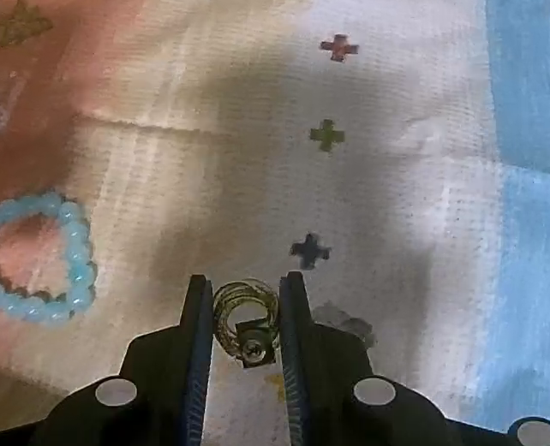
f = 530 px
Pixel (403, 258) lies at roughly 22.0 cm from the camera.
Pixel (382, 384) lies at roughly 8.2 cm from the camera.
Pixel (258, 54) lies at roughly 26.3 cm from the camera.
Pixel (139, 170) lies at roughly 24.0 cm from the camera.
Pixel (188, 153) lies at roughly 24.3 cm from the camera.
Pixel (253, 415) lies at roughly 19.9 cm from the camera.
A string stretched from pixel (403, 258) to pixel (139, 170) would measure 12.6 cm.
